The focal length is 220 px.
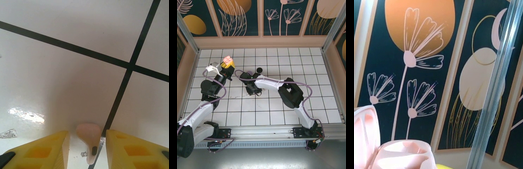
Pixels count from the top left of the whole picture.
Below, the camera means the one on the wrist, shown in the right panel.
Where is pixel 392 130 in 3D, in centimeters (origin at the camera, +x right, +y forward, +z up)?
(-14.0, 64.2, -14.0)

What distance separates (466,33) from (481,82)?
22.0 centimetres

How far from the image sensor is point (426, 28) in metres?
0.663

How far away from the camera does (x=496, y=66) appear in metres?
0.941

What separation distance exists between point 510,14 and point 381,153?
0.958m

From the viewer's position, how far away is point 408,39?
2.051 feet

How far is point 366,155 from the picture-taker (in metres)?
0.069

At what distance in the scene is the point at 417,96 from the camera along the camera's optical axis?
688 mm

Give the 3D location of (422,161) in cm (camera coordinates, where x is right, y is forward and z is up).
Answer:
(-0.5, 7.2, -2.6)

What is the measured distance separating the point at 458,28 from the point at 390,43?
27.2 cm

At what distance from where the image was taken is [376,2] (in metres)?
0.537

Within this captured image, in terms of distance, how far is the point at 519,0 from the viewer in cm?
92.2

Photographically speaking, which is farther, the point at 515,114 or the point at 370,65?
the point at 515,114

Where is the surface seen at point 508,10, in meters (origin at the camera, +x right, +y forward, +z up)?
(0.273, 0.932, 0.295)

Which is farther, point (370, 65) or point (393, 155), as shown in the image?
point (370, 65)

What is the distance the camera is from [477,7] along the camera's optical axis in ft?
2.636

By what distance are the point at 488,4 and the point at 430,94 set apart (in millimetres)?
403

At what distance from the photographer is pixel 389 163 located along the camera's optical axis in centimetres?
6.7

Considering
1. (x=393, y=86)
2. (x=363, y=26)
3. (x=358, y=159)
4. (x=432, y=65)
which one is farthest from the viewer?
(x=432, y=65)

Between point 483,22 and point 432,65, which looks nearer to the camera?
point 432,65

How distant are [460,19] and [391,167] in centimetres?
73.4

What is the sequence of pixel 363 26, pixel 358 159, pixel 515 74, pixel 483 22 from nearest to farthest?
pixel 358 159 → pixel 363 26 → pixel 483 22 → pixel 515 74

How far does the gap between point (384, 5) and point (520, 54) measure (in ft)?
1.912
